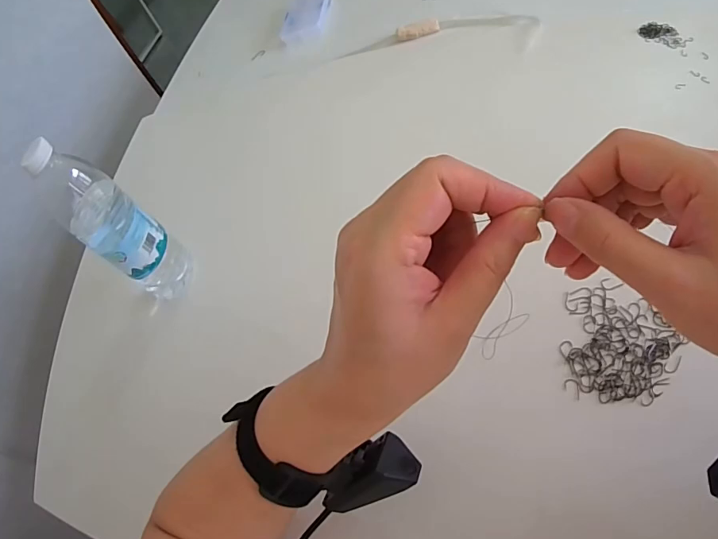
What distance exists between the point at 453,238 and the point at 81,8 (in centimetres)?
122.6

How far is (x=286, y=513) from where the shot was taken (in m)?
0.29

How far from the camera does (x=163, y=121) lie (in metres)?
0.65

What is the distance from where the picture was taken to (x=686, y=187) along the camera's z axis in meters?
0.14

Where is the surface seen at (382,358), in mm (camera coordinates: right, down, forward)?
(8, 35, 193)

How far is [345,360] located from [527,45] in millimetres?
424

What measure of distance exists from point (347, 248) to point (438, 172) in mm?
46

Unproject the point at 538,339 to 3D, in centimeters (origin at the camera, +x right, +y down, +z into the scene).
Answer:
(12.5, 5.1, 32.7)

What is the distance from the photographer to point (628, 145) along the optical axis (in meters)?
0.16

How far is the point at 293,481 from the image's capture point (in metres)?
0.24

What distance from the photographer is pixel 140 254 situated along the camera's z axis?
0.42 m

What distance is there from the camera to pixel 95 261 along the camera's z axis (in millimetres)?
572

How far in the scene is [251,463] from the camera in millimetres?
246

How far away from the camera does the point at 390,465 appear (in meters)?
0.26

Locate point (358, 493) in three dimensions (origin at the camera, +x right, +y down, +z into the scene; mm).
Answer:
(-6, 135, 273)
